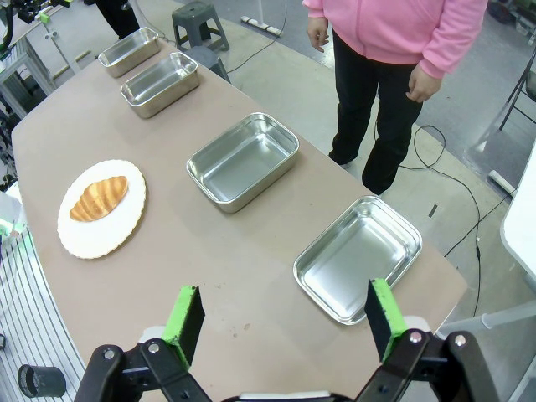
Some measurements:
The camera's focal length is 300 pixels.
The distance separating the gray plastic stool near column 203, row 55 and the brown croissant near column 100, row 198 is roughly 50.0 inches.
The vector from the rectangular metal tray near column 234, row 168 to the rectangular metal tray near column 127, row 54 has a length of 20.8 inches.
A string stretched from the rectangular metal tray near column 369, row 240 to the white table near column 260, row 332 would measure 9.0 inches.
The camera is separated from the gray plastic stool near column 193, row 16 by 67.9 inches.
